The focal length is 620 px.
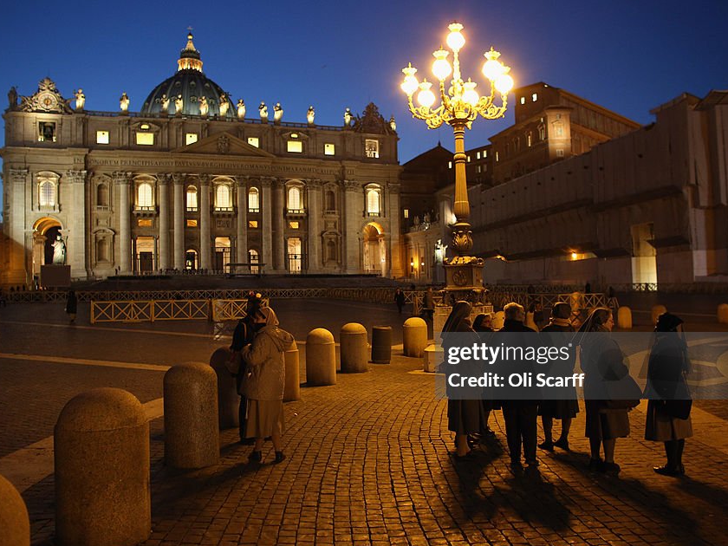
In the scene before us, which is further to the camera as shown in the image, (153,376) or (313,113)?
(313,113)

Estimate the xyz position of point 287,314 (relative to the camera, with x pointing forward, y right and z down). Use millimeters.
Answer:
(28174, -3473, 1860)

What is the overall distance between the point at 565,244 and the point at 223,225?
37.8 metres

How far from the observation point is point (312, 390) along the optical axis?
31.0ft

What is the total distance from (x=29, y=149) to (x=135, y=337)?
5379 centimetres

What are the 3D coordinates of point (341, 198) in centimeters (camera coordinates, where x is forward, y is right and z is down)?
(7363, -272, -876)

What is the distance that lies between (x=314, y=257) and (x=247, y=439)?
65.6m

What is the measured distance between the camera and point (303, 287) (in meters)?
55.4

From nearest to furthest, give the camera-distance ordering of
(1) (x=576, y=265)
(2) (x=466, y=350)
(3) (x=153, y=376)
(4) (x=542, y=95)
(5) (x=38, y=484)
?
(5) (x=38, y=484) → (2) (x=466, y=350) → (3) (x=153, y=376) → (1) (x=576, y=265) → (4) (x=542, y=95)

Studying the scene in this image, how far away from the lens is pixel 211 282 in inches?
2119

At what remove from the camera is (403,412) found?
310 inches

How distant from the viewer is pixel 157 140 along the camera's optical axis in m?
67.1

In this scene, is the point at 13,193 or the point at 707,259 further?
the point at 13,193

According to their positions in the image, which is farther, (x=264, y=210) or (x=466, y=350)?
(x=264, y=210)

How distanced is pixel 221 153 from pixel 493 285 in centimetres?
3342

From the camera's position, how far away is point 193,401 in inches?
214

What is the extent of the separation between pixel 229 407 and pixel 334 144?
69413mm

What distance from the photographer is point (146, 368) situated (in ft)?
37.5

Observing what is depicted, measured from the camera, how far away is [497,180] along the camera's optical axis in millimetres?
69116

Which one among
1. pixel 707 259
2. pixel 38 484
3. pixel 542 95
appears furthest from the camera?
pixel 542 95

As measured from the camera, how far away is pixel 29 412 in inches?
303

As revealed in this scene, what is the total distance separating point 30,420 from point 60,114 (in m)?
65.5

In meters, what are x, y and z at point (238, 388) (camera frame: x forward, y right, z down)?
(5.95, -1.20, 1.11)
